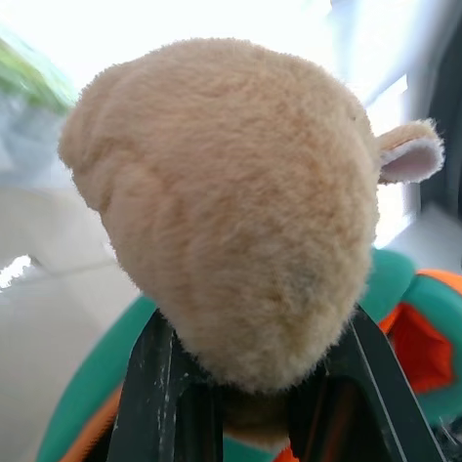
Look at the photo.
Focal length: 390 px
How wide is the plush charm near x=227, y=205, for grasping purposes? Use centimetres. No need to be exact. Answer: Roughly 6 cm
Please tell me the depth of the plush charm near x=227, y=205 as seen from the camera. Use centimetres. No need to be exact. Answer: Roughly 6 cm
